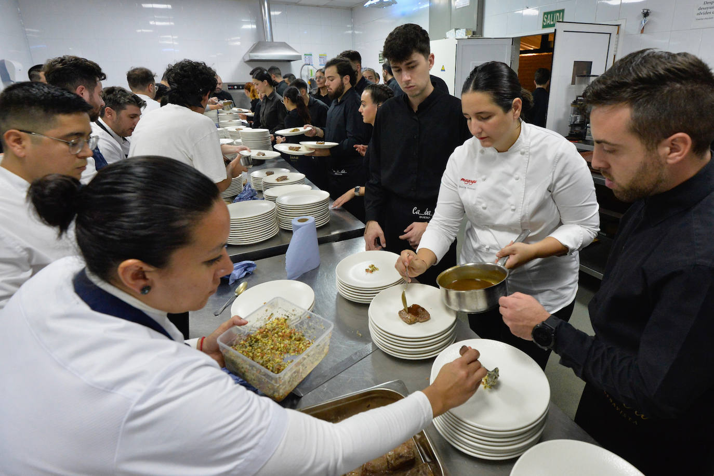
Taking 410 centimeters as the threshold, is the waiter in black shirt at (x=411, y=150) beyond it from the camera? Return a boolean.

false

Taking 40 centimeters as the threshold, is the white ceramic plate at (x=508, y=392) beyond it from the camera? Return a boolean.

true

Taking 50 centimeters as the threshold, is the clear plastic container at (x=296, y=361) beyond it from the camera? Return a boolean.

true

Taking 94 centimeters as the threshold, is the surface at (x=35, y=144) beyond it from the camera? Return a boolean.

true

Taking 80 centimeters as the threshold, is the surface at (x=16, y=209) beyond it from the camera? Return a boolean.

true

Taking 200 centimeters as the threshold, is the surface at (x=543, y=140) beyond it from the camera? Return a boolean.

false

